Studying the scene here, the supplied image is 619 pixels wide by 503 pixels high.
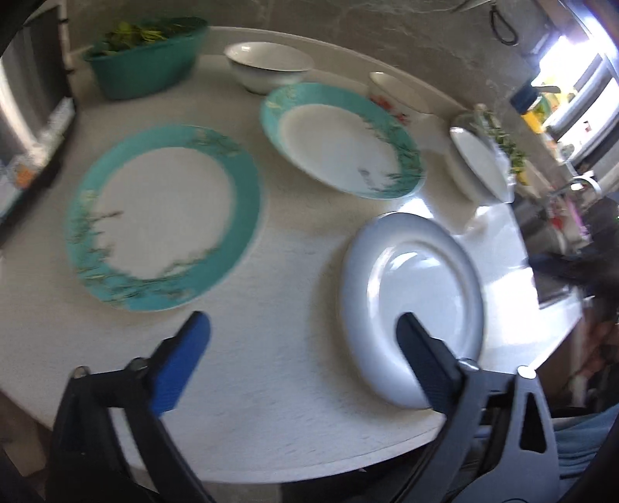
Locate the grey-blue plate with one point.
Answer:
(414, 306)

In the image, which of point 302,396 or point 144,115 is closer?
point 302,396

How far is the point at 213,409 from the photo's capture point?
12.1 cm

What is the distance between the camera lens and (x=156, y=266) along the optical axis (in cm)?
14.8

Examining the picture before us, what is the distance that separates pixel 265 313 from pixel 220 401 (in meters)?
0.070

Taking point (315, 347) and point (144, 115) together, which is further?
point (144, 115)

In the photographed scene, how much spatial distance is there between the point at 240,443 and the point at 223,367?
0.188 feet

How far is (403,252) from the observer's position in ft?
0.685

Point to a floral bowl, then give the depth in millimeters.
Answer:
(399, 95), 348 millimeters

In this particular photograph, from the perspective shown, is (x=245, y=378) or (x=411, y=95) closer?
(x=245, y=378)

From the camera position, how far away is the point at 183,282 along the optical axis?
0.496ft

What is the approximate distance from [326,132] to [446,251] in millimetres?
223

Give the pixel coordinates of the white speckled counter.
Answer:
(290, 279)

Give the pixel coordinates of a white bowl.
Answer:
(269, 64)

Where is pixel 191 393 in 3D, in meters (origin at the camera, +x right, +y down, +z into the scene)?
(-0.071, 0.093, 0.121)

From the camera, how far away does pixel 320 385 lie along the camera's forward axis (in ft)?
0.480

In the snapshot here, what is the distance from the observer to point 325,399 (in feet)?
0.467

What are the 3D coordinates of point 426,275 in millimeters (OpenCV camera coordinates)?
(120, 26, 206)

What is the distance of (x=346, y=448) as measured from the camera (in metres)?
0.130

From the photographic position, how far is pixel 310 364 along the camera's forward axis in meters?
0.151

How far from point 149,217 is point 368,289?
187 millimetres
